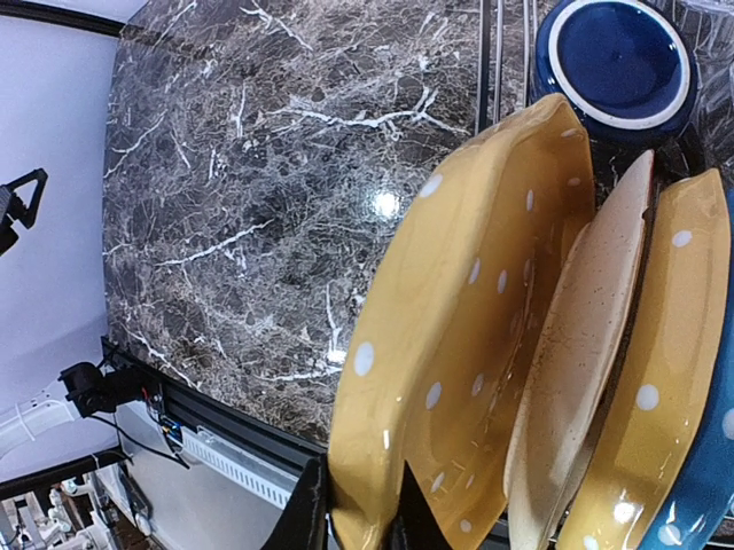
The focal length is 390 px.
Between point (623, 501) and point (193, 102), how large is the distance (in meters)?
0.59

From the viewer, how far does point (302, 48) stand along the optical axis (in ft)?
1.21

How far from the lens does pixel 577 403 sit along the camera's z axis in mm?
80

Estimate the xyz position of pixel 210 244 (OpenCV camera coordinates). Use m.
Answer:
(-0.185, -0.039, 0.475)

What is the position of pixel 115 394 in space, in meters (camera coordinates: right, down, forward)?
(-0.413, 0.204, 0.567)

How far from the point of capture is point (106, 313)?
723 millimetres

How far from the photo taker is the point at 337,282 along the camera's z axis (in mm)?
366

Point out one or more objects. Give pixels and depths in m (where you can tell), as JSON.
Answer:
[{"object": "yellow white-dotted plate", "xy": [459, 332]}, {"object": "blue dotted plate", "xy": [717, 482]}, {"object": "dark blue cup", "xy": [619, 63], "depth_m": 0.131}, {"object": "cream plate", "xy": [574, 345], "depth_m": 0.090}]

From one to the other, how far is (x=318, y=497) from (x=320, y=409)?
0.34 m

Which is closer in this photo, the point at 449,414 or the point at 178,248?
the point at 449,414

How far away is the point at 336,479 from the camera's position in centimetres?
7.5

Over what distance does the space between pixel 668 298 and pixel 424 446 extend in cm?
8.6

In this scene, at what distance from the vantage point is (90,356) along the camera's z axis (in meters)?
0.73

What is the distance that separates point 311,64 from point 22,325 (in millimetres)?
748

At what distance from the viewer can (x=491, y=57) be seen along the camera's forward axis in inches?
10.43

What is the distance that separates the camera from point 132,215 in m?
0.61

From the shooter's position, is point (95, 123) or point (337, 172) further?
point (95, 123)

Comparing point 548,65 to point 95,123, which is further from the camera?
point 95,123
